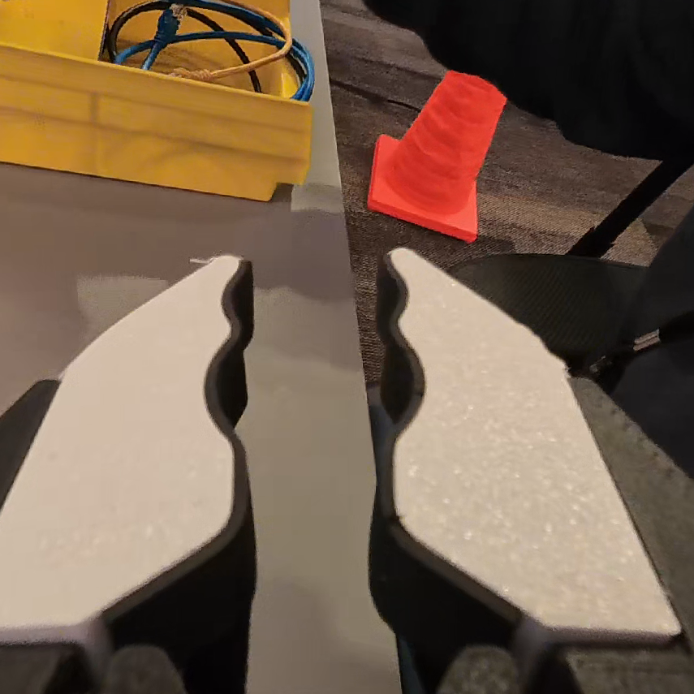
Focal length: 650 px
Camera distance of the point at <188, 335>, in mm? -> Roughly 101 mm
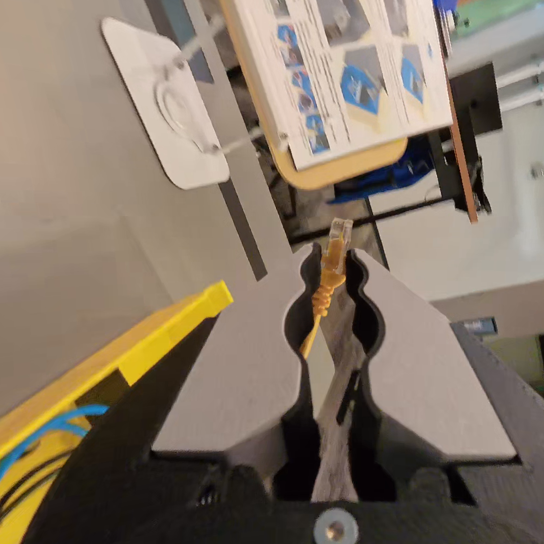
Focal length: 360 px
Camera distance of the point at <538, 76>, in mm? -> Roughly 3510 mm
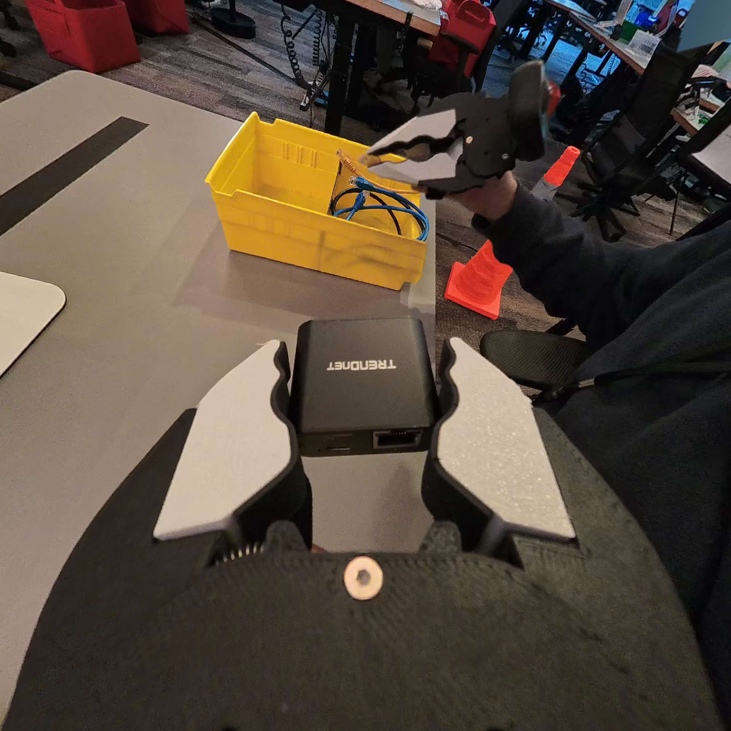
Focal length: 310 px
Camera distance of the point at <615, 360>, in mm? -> Roughly 312 mm
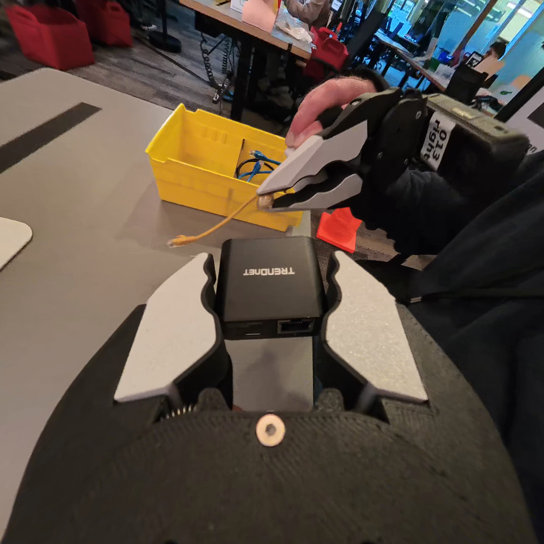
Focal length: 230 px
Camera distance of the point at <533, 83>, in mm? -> Roughly 446 mm
